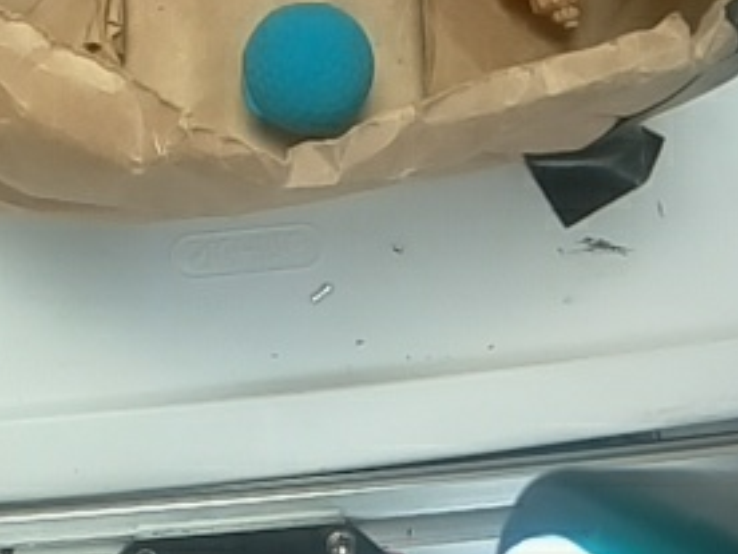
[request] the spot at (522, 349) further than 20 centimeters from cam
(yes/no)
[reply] Yes
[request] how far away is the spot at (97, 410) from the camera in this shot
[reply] 27.3 centimeters
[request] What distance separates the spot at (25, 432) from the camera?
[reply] 26.8 centimeters
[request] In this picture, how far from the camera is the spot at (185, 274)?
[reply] 28.2 centimeters
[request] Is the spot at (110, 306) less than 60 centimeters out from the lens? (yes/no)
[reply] Yes
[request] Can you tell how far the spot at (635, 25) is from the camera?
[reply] 30.2 centimeters
